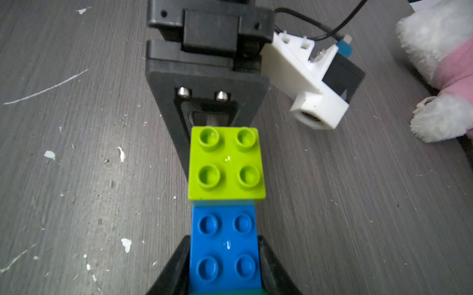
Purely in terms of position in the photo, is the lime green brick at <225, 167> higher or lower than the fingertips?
higher
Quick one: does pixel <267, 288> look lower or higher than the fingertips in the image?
lower
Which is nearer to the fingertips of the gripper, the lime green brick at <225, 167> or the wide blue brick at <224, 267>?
wide blue brick
